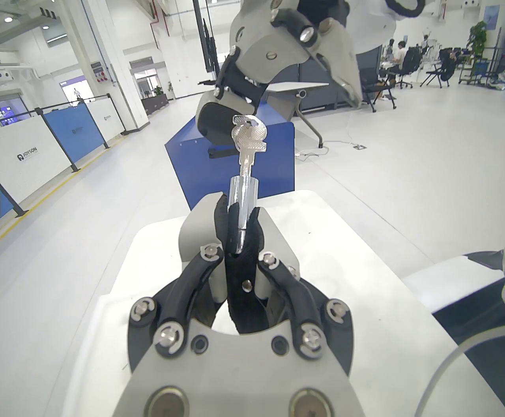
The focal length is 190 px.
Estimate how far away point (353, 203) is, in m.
1.479
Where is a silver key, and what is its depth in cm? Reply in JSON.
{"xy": [249, 130], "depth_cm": 13.0}
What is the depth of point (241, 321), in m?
0.107
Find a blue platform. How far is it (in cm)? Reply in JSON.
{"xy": [200, 175], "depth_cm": 65.2}
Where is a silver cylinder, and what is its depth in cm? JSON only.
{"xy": [242, 186], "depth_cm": 12.2}
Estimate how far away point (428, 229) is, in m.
1.154
